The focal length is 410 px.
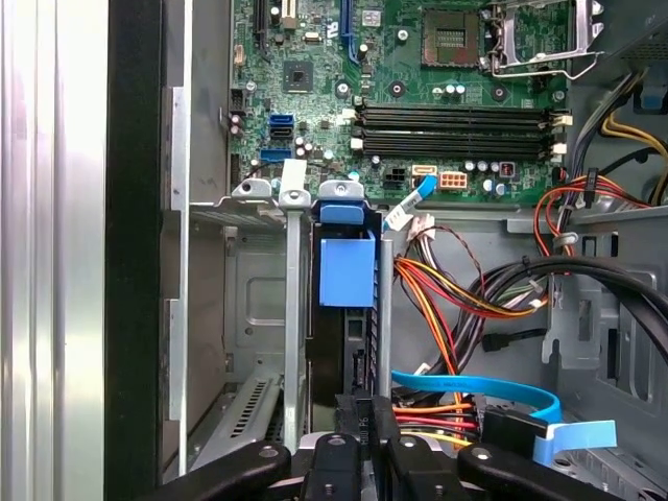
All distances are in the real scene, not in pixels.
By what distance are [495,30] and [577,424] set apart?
0.906 ft

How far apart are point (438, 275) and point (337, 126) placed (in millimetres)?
134

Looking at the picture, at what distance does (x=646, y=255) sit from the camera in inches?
8.73

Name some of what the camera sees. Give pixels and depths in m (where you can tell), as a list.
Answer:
- blue flat cable (480, 388)
- disk (347, 273): 0.158 m

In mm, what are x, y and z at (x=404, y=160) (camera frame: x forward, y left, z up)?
(295, -50, 69)

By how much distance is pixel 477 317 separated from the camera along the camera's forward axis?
259 millimetres

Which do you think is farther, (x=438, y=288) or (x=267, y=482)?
(x=438, y=288)

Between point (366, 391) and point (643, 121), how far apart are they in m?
0.306

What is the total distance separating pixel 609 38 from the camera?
0.871 feet

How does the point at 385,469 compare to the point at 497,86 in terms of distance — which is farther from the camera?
the point at 497,86

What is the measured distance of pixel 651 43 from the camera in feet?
0.814

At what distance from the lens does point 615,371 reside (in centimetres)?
30.7

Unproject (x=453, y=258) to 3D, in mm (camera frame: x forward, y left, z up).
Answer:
(309, -89, -2)

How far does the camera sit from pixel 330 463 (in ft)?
0.321

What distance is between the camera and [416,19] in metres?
0.296

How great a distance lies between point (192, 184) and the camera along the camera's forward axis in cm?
22.6

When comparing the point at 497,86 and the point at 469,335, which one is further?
the point at 497,86

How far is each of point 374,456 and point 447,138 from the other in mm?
230
